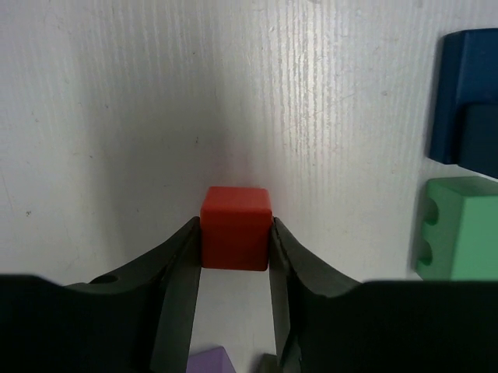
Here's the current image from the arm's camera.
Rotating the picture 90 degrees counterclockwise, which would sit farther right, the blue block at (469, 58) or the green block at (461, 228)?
the green block
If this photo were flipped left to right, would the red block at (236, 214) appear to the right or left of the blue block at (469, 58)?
right
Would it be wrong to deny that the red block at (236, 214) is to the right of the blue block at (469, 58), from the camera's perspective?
no
